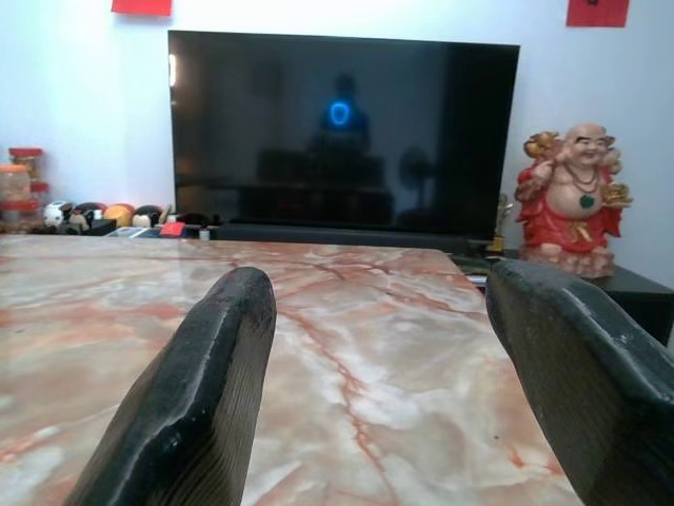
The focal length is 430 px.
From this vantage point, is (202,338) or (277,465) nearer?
(202,338)

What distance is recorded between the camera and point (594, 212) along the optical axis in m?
1.227

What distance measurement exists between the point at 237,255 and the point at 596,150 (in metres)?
1.085

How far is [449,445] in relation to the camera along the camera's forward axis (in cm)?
28.6

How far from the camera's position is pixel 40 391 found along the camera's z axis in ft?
1.076

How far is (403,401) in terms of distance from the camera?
33.4 cm

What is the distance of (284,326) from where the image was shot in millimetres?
459

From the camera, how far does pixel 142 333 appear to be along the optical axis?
16.95 inches

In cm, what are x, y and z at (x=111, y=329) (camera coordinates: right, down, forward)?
(-23.3, 8.2, 43.9)

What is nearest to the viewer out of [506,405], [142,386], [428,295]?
[142,386]

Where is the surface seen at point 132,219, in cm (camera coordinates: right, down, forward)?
(-72.8, -10.8, 151.4)

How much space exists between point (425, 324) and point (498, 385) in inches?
5.08

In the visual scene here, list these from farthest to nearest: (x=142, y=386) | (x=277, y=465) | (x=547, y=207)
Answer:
(x=547, y=207)
(x=277, y=465)
(x=142, y=386)

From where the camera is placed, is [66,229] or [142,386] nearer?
[142,386]

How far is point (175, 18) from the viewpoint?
1418 millimetres

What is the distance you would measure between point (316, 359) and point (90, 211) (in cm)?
140.3

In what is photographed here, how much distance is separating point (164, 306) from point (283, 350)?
183mm

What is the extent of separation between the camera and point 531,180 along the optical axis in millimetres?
1243

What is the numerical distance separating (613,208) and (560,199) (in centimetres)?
15.3

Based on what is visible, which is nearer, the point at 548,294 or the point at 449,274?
the point at 548,294

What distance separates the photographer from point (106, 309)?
0.488 m

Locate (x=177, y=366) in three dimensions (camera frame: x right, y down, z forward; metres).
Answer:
(-0.023, 0.017, 0.063)

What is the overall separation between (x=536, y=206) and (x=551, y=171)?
107 mm
